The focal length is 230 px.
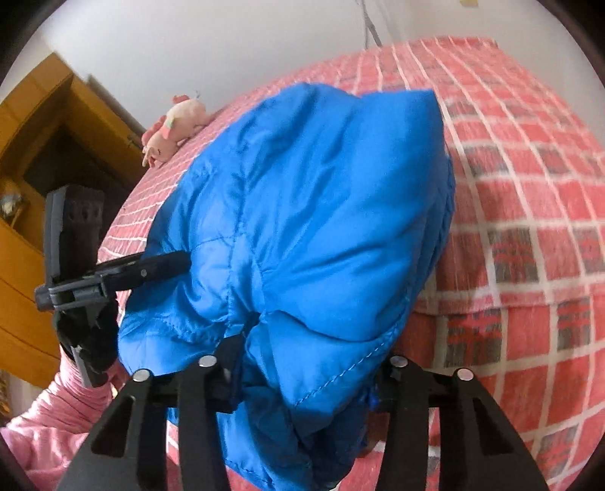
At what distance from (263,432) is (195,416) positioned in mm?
35

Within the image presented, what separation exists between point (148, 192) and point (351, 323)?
804 millimetres

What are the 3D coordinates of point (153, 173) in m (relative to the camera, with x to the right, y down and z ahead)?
(-0.591, -0.334, 0.740)

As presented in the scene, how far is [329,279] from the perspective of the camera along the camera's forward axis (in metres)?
0.086

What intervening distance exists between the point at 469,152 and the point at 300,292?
0.704 feet

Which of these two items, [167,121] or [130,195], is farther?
[130,195]

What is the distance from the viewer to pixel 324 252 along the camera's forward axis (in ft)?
0.290

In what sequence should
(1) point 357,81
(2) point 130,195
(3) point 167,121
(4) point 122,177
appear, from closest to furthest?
1. (1) point 357,81
2. (3) point 167,121
3. (2) point 130,195
4. (4) point 122,177

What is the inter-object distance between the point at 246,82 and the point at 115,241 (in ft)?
3.411

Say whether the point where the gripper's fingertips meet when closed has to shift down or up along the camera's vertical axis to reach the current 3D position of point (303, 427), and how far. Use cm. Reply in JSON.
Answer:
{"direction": "down", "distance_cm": 3.1}

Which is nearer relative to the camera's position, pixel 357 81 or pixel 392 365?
pixel 392 365

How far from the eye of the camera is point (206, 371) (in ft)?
0.233

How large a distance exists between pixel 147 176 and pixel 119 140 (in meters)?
1.295

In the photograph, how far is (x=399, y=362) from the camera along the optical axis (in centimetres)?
7.7

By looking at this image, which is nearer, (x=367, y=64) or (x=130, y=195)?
(x=367, y=64)

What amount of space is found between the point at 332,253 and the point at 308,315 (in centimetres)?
2.7

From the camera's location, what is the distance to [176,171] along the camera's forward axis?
0.552m

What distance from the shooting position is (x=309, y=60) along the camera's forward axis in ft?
2.640

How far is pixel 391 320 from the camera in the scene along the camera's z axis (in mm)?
79

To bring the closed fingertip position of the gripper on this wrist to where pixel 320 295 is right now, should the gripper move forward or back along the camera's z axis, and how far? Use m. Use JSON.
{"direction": "back", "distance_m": 0.042}

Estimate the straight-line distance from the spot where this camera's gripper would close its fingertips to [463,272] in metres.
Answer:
0.112

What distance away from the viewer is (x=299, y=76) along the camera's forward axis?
20.74 inches

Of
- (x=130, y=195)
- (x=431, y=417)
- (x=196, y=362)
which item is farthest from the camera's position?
(x=130, y=195)

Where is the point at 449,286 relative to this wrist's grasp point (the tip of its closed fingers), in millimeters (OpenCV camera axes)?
(97, -17, 3)

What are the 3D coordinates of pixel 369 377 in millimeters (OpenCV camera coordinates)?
(25, 45, 78)

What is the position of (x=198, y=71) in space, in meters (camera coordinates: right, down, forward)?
(-0.611, -1.094, 0.924)

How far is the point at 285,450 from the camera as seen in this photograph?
6.9cm
